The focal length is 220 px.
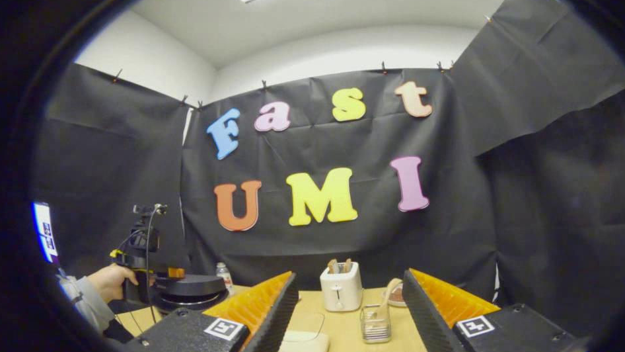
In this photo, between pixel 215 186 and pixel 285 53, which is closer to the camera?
pixel 215 186

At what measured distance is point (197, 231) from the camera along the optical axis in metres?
1.14

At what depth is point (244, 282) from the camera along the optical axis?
1024mm

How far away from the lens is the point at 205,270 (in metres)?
1.10

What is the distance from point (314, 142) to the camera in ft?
3.80

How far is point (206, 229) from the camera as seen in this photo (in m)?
1.13

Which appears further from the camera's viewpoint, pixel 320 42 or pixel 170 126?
pixel 320 42

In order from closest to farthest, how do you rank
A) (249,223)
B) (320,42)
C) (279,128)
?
1. (249,223)
2. (279,128)
3. (320,42)

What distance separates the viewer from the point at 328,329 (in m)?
0.48

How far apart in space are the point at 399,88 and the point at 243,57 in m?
2.01

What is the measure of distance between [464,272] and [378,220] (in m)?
0.59

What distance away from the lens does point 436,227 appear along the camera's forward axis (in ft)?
2.96

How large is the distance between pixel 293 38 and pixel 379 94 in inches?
63.82

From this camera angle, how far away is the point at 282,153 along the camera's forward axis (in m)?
1.18

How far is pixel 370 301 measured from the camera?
640mm

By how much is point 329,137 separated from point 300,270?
0.81m

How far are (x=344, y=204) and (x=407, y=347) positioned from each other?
0.80m

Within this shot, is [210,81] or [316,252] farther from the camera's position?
[210,81]

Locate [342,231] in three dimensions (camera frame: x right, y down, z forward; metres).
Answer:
(0.144, 0.311, 1.002)

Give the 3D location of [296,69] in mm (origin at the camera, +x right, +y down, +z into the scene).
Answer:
(-189, -1142, 1777)

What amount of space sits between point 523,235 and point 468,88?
36.41 inches

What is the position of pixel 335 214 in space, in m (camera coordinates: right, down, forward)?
(0.115, 0.217, 1.033)

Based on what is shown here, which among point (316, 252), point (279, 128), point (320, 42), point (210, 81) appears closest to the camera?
point (316, 252)
